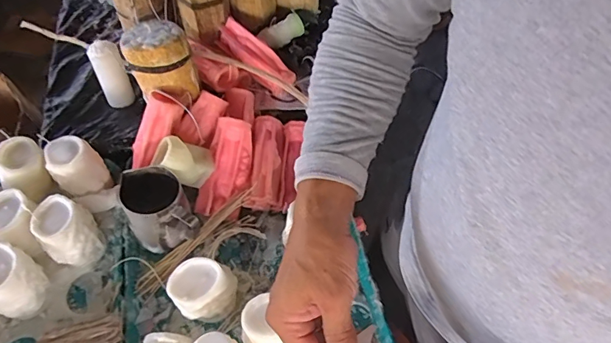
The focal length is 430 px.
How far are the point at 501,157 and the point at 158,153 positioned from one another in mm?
495

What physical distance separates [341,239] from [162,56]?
0.416 metres

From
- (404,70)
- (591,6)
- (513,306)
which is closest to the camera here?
(591,6)

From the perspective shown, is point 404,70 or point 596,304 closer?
point 596,304

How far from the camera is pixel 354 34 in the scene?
1.352ft

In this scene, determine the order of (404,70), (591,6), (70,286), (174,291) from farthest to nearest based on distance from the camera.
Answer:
1. (70,286)
2. (174,291)
3. (404,70)
4. (591,6)

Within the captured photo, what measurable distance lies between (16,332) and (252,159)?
396mm

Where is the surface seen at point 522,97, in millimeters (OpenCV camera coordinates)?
(116, -40, 230)

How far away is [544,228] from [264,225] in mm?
471

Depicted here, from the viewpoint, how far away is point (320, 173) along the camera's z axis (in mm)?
373

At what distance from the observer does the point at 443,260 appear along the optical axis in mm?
335

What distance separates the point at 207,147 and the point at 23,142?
0.261m

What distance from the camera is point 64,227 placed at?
0.555 meters

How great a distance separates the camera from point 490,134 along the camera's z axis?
261 mm

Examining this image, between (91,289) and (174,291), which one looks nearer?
(174,291)

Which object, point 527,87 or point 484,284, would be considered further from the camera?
point 484,284

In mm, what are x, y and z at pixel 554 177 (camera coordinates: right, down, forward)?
(134, 3, 232)

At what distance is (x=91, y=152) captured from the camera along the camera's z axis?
631 mm

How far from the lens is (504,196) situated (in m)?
0.266

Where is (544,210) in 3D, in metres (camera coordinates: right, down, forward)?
(0.136, 0.022, 0.245)

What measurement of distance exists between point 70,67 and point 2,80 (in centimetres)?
38.0

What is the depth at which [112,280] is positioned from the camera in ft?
2.023

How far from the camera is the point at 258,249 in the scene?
0.646m
